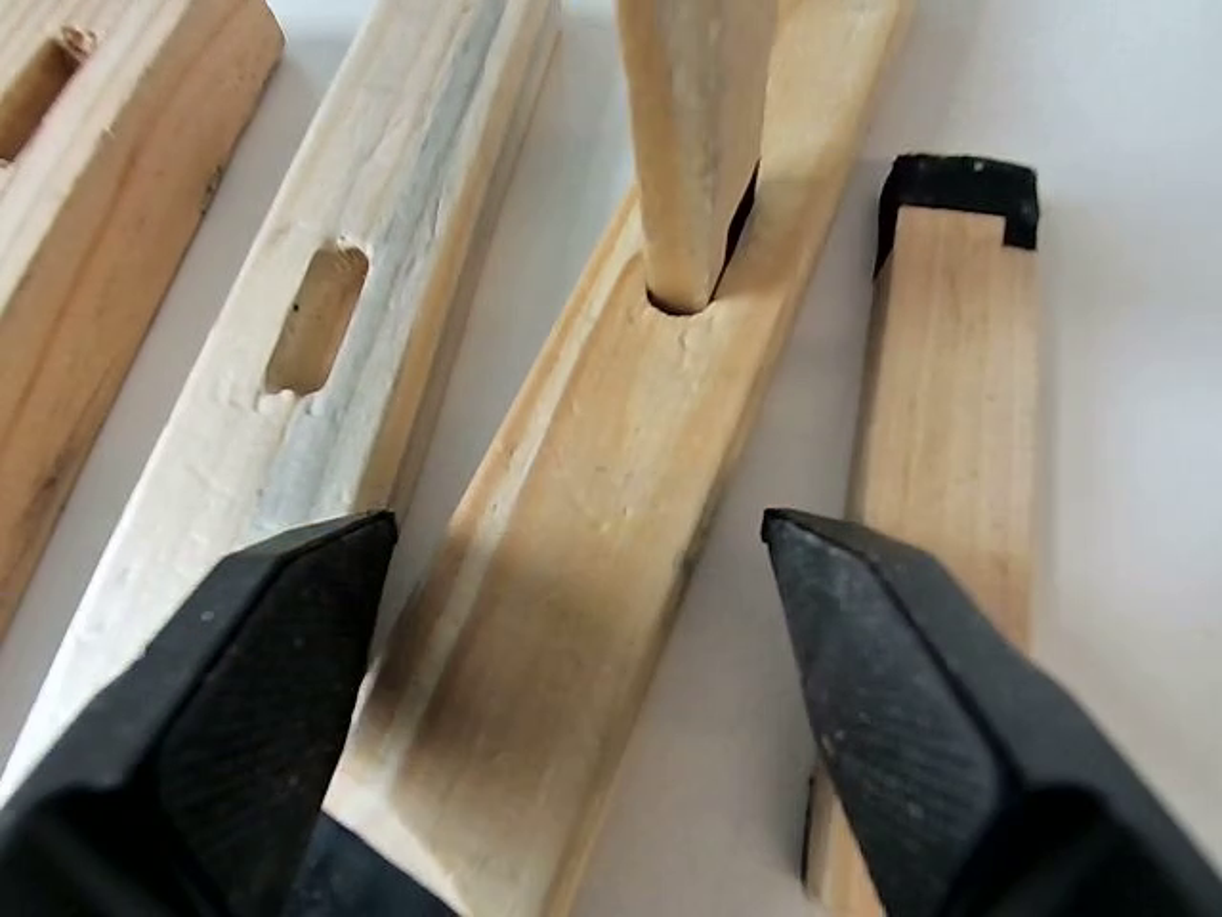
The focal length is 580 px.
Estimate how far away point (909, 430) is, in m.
0.102
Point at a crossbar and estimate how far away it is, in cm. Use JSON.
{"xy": [690, 113], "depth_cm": 7.2}
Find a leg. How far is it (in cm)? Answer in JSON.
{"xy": [621, 411], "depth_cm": 10.2}
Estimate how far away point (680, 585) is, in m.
0.092
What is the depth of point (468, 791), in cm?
8.3
